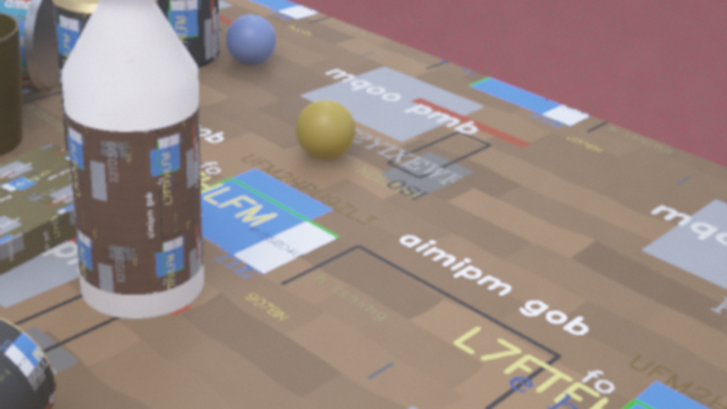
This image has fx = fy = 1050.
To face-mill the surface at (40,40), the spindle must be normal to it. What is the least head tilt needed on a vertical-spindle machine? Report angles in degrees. 90 degrees
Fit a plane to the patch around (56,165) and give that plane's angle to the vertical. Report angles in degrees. 90 degrees
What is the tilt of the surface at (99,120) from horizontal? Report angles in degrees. 90 degrees
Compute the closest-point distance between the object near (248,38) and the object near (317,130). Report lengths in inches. 5.7 inches
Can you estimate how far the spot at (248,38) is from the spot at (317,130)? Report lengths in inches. 7.3 inches
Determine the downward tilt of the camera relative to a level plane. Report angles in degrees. 29 degrees
